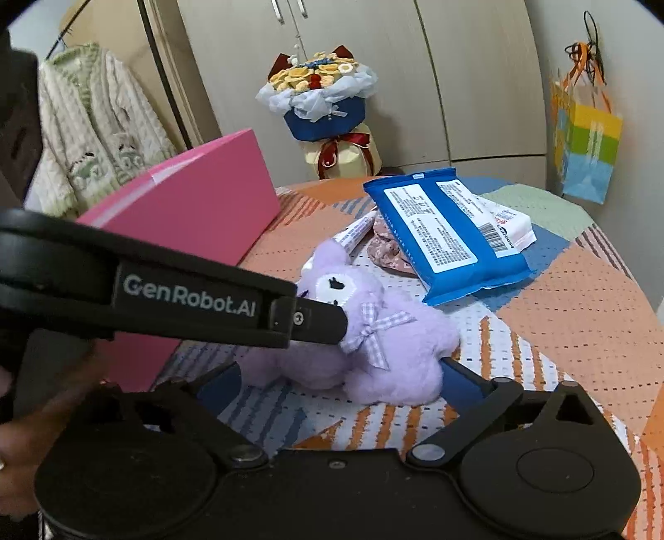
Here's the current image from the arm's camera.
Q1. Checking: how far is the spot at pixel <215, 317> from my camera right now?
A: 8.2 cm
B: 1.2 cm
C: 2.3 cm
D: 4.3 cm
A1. A: 8.2 cm

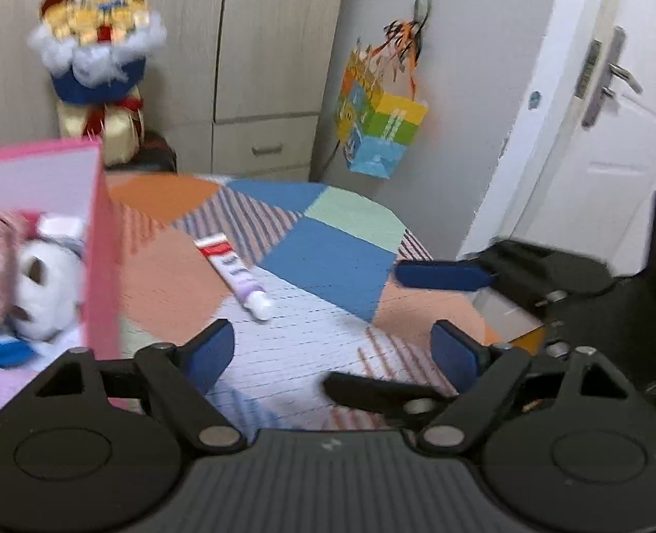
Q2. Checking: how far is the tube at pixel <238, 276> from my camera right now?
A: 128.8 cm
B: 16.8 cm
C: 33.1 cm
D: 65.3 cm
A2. C: 33.1 cm

